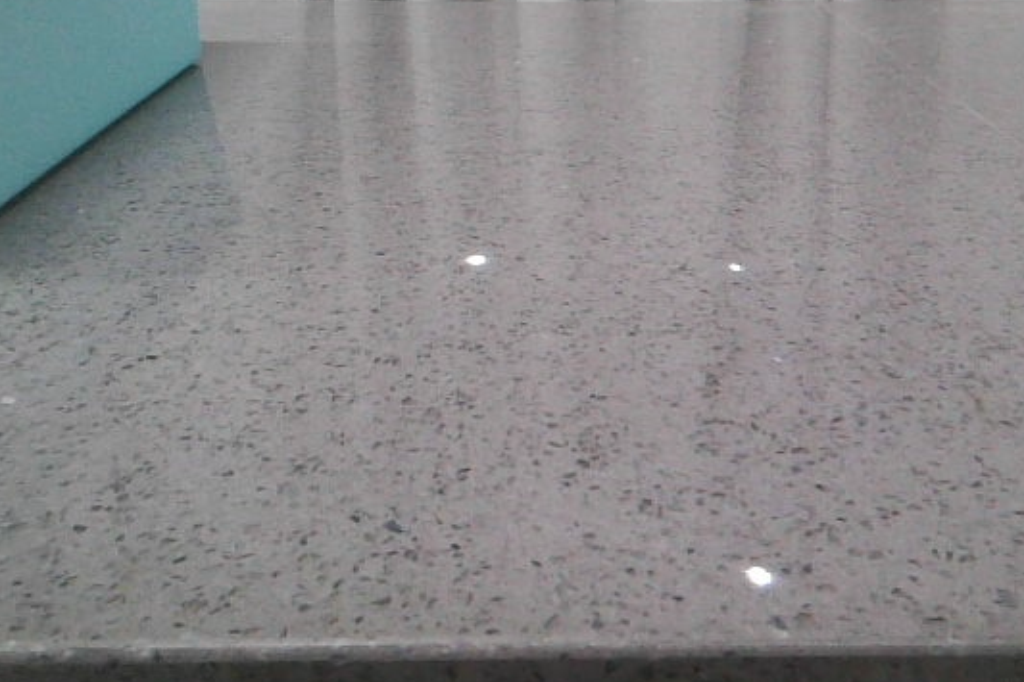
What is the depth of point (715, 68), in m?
0.766
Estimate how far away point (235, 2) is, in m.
0.753
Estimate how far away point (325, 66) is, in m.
0.842
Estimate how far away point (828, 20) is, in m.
0.753
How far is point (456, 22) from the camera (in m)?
0.784
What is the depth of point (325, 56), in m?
0.839
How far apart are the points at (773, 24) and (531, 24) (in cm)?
20.0
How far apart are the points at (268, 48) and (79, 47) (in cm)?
36.5
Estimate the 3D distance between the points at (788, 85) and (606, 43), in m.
0.171
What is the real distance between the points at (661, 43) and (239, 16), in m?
0.342
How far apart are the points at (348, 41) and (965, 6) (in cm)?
52.2
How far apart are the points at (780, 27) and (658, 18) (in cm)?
10.0
